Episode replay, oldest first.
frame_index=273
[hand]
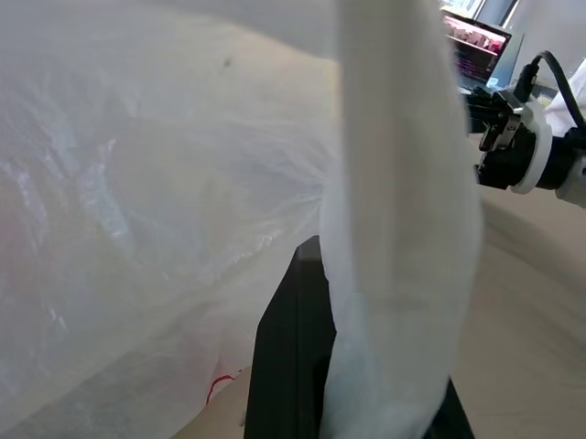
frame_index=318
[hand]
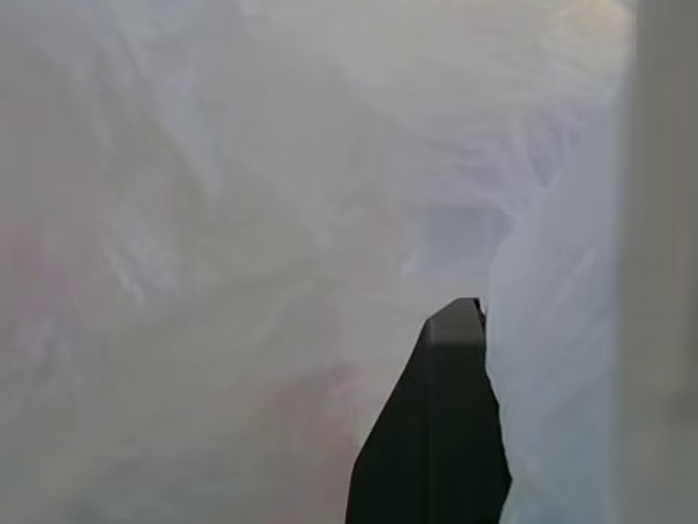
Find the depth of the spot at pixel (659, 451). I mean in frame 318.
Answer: Estimated at 11.1 centimetres.
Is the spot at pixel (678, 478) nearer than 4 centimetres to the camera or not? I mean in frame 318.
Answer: no
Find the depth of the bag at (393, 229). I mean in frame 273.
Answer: Around 6.1 centimetres.
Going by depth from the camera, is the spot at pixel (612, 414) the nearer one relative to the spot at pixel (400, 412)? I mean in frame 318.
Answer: no
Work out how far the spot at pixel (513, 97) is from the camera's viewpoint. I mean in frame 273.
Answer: Looks like 29.0 centimetres.
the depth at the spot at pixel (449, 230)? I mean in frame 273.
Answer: Looks like 6.1 centimetres.
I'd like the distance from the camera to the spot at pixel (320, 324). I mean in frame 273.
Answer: Estimated at 6.2 centimetres.
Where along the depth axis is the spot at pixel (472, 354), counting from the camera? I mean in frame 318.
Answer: The depth is 8.1 centimetres.
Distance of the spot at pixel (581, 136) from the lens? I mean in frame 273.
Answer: It's roughly 27.6 centimetres from the lens.
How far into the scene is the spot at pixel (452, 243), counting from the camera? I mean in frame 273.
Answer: The depth is 6.1 centimetres.
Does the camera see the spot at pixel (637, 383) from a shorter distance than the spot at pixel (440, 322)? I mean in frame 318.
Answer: no
